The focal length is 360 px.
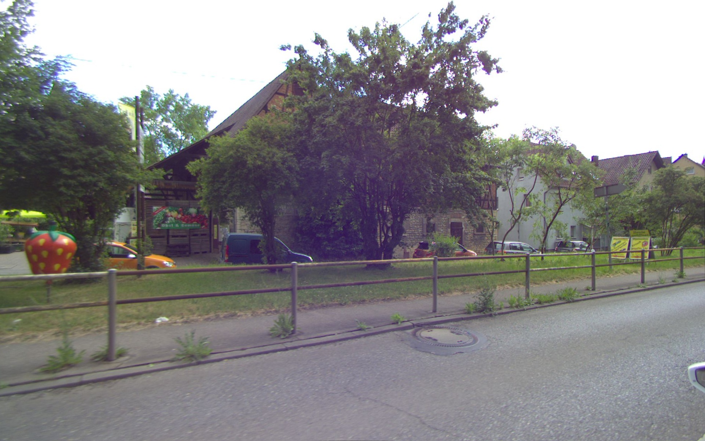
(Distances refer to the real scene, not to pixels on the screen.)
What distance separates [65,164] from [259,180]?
415 cm

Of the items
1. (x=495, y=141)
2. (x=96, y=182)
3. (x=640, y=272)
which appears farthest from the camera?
(x=495, y=141)

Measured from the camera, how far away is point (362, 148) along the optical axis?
1117 centimetres

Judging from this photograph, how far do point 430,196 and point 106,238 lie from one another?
1018 centimetres

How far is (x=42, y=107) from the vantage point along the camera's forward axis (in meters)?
7.54

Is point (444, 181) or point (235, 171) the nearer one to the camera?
point (235, 171)

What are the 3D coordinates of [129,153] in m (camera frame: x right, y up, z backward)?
(-5.57, 1.60, -9.11)

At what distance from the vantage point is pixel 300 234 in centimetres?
2150

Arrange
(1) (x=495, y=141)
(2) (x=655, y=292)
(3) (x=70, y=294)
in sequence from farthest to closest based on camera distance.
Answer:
(1) (x=495, y=141) → (2) (x=655, y=292) → (3) (x=70, y=294)

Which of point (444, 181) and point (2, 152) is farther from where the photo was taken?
point (444, 181)

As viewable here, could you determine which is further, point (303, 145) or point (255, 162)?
point (303, 145)

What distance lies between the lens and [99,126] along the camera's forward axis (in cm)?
780

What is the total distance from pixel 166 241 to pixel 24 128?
15787 mm

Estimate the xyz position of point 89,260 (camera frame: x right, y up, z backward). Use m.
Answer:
(-6.14, -0.90, -8.47)

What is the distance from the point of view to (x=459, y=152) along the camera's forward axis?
546 inches

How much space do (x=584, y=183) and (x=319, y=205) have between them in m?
9.71

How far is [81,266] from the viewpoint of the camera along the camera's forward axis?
8.37 metres

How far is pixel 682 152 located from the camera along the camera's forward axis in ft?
187

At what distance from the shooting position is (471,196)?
9.64 m

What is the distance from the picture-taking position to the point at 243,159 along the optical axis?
9156 mm

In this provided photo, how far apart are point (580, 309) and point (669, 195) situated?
1593cm

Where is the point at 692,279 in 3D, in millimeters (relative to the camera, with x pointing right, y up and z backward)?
(10078, -1677, -10647)

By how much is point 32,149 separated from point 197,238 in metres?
16.4
